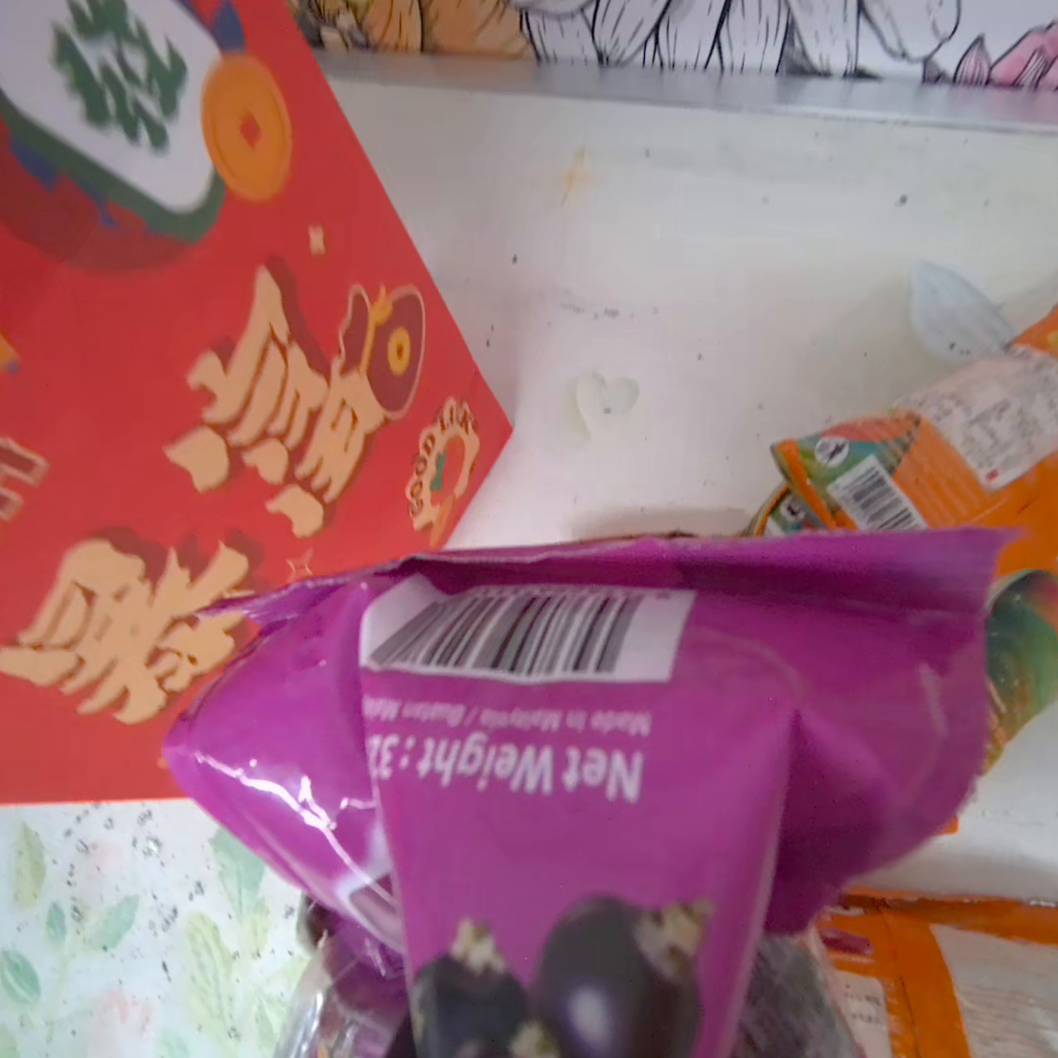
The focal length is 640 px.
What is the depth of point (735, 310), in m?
0.32
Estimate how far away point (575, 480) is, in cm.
32.5
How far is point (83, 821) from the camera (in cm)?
35.9
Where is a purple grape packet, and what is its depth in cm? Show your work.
Position in the image: (494, 684)
Edges: (252, 846), (932, 833)
Size in the image = sqrt((932 - 252)**2 + (846 - 833)**2) = 680 px
Real size ~ 7.8 cm
Depth = focal length * real size / size in the image = 640 * 7.8 / 680 = 7.3 cm
